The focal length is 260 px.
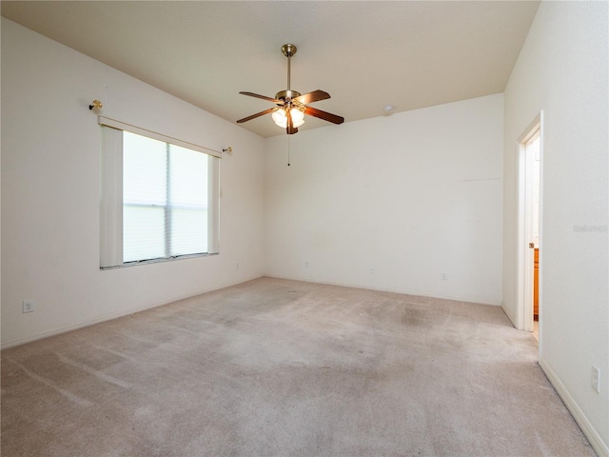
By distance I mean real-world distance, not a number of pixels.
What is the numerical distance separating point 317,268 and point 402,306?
1.85m

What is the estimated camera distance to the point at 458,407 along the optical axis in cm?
161

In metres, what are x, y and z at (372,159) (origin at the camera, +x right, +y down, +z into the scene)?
(1.18, -1.20, 4.49)

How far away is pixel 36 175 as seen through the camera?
250cm

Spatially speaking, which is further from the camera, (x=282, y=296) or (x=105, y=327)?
(x=282, y=296)

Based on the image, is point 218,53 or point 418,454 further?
point 218,53

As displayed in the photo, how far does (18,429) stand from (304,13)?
3460 millimetres

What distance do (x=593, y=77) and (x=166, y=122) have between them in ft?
13.9

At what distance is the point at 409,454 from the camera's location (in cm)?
127

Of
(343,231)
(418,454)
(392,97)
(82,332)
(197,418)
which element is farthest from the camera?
(343,231)

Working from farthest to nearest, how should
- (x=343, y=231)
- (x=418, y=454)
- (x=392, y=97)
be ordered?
(x=343, y=231)
(x=392, y=97)
(x=418, y=454)

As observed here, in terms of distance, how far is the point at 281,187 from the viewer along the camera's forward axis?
17.8 ft

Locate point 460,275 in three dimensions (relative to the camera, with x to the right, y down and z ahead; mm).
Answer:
(2333, 706, 3865)

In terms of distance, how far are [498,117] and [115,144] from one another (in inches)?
199

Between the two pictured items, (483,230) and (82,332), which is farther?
(483,230)

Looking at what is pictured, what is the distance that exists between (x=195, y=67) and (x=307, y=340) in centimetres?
331

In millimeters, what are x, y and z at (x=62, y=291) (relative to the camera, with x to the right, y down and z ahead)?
(-2518, 658, 2680)

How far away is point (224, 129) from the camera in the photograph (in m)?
4.57

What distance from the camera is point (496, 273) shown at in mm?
3656

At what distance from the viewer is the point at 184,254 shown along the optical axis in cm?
401

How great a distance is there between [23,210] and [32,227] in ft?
0.54

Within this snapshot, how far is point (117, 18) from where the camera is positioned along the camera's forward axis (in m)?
2.31

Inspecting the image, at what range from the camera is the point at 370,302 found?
148 inches
